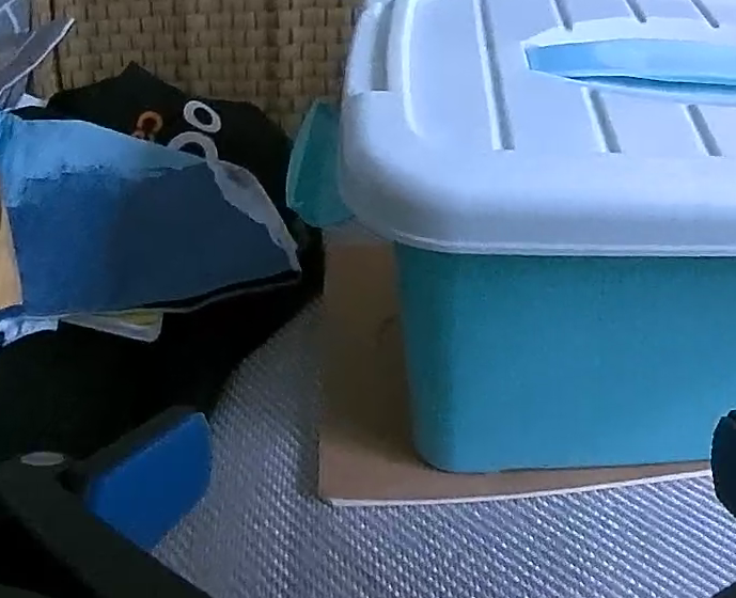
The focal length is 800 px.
- depth reading for the surface at <534, 143>: 23.0 centimetres
- the surface at <396, 559> depth: 30.3 centimetres
- the surface at <107, 113> observed depth: 44.5 centimetres
